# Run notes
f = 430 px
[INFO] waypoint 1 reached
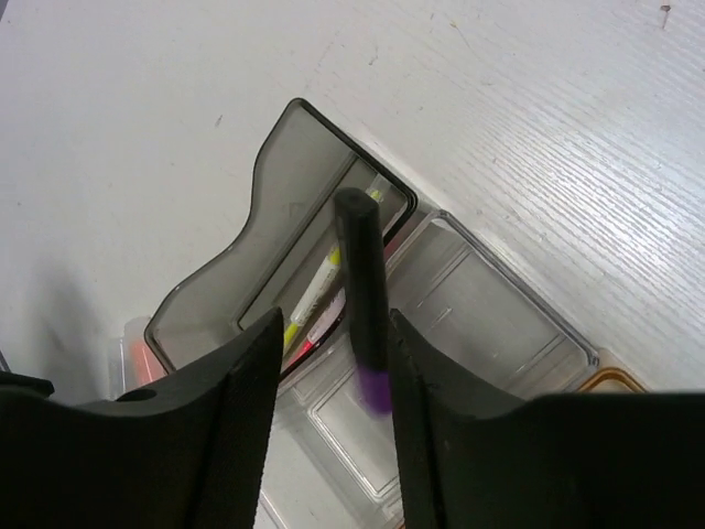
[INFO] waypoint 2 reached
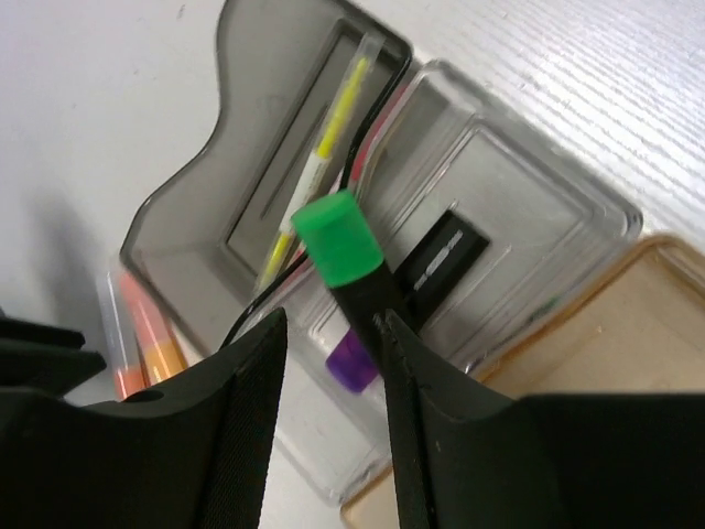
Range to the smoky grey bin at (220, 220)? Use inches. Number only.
10.4
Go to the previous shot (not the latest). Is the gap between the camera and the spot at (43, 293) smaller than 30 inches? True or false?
true
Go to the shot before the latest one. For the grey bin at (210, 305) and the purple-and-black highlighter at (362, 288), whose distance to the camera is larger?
grey bin
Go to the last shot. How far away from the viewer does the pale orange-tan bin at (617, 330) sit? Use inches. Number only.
7.0
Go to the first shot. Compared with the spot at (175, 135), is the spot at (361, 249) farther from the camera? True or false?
false
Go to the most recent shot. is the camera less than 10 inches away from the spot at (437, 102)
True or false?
true
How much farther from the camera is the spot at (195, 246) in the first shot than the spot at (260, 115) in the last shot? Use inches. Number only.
3.6
